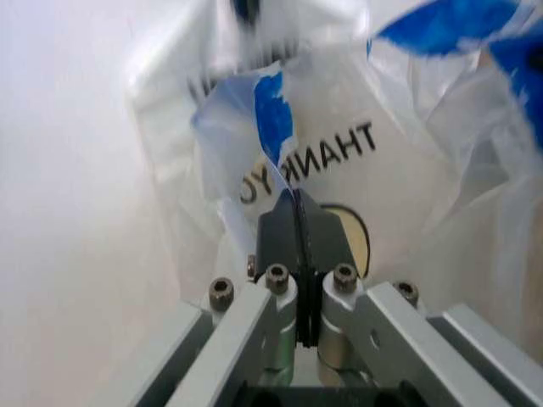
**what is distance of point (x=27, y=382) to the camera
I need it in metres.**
Roughly 0.373 m

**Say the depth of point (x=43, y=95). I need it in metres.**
Roughly 0.267 m

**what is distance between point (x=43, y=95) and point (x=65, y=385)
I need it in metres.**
Roughly 0.320 m

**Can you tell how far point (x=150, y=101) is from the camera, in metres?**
Roughly 0.302 m

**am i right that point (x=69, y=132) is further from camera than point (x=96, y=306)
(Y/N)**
N

